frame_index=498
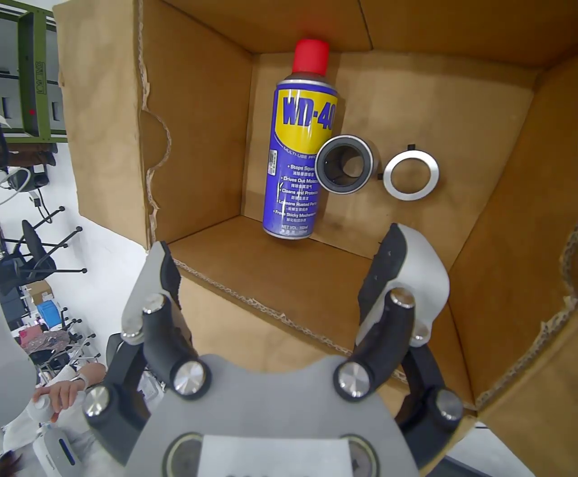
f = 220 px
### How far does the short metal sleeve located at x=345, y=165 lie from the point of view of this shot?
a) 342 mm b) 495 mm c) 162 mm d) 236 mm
d

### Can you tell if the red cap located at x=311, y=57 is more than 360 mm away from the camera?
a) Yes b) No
b

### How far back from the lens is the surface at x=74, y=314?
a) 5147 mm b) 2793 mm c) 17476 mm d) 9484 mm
b

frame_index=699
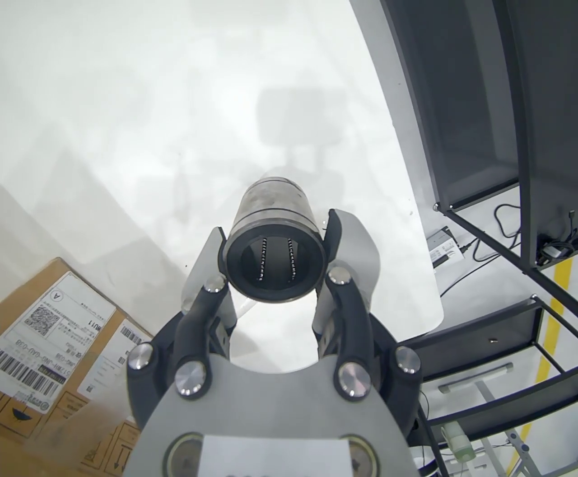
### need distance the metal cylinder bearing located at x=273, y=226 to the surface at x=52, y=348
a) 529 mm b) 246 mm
b

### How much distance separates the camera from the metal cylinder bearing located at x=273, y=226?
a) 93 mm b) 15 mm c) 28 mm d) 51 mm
a

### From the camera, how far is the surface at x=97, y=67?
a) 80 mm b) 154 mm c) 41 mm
b

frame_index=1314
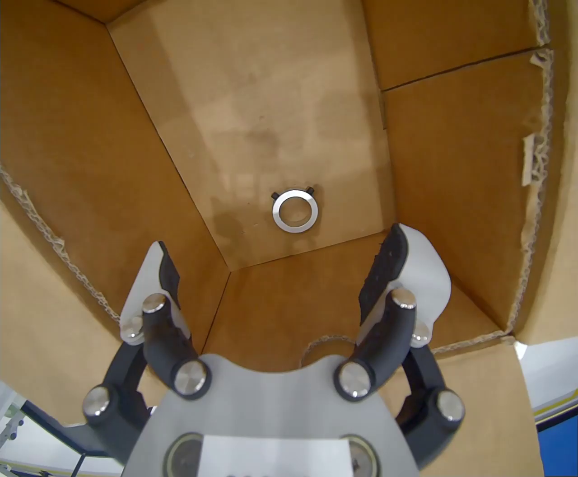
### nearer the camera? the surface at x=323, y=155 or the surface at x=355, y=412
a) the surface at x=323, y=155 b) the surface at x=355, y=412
b

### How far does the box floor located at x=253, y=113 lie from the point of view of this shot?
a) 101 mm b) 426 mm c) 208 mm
c

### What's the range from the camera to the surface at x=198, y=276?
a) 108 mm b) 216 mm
b

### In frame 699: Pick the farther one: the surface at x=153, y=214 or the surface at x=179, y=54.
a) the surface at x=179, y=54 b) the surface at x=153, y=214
b

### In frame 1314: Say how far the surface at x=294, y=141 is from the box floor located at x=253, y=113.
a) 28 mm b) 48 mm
b

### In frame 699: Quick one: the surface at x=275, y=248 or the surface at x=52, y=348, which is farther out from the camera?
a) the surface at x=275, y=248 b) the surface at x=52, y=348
b

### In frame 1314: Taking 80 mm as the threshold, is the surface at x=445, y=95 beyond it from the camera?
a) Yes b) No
a

